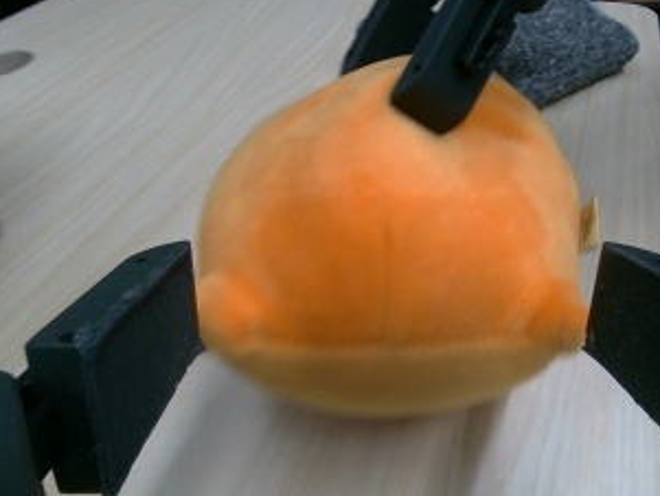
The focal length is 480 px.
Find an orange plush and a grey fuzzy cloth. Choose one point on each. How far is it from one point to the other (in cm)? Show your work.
Orange plush: pixel (387, 292), depth ~ 11.9 cm
Grey fuzzy cloth: pixel (571, 47), depth ~ 30.9 cm
Gap in the image plane ~ 19.2 cm
Depth gap = 30.9 - 11.9 = 19.0 cm
Total distance = sqrt(gap in the image plane**2 + depth gap**2) = sqrt(19.2**2 + 19.0**2) = 27.0 cm
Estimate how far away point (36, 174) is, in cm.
29.2
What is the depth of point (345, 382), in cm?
12.2
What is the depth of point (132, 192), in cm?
27.5
